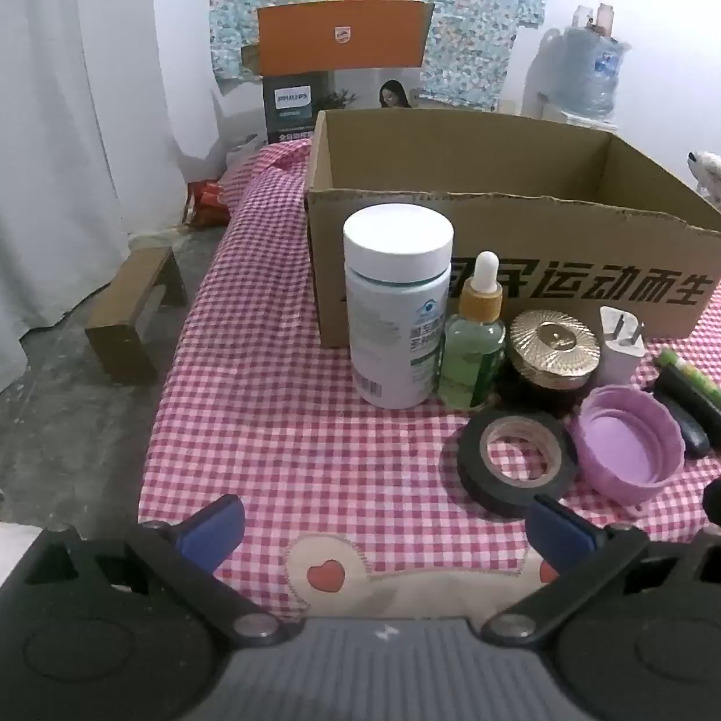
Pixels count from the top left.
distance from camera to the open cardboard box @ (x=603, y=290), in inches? Approx. 10.5 inches
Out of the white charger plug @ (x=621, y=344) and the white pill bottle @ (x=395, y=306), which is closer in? The white pill bottle
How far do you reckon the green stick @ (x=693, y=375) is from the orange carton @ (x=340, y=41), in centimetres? Approx. 116.7 centimetres
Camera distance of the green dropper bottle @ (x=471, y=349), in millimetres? Approx. 223 millimetres
